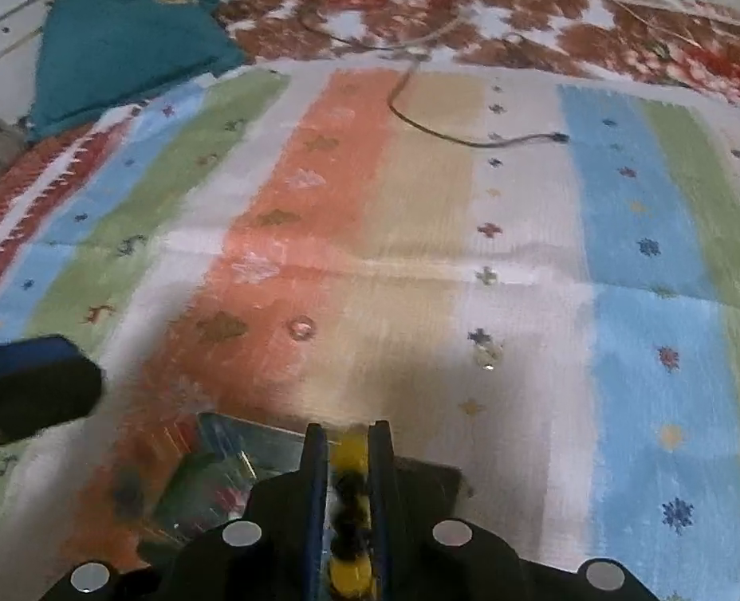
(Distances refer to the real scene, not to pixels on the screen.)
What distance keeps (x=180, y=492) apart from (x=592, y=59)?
0.794m

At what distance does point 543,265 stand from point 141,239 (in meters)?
0.380

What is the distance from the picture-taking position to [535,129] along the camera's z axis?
1.722 ft

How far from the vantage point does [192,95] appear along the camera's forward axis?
0.682 metres

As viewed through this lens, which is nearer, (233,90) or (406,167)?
(406,167)

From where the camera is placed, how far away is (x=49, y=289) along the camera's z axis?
0.432m

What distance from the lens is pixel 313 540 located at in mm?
79

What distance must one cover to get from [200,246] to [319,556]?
1.318ft

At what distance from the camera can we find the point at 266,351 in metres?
0.351

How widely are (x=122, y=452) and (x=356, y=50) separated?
69.8 centimetres

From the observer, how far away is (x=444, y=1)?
809 mm

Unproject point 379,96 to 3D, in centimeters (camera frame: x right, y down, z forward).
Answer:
(1.3, -26.7, 60.4)

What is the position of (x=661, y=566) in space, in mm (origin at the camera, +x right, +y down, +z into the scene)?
(168, 148, 213)

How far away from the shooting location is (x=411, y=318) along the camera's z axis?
0.361 meters

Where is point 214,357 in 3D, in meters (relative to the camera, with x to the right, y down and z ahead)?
(-0.114, 0.041, 0.348)

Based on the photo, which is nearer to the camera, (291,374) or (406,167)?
(291,374)

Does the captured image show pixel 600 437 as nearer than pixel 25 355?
No

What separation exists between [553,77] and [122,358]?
25.50 inches

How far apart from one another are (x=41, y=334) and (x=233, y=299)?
202 millimetres

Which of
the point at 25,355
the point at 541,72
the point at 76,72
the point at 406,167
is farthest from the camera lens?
the point at 76,72

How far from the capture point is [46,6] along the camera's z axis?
32.51 inches

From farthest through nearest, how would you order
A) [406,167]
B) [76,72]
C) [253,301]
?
[76,72] → [406,167] → [253,301]

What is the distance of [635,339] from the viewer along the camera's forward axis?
319 millimetres
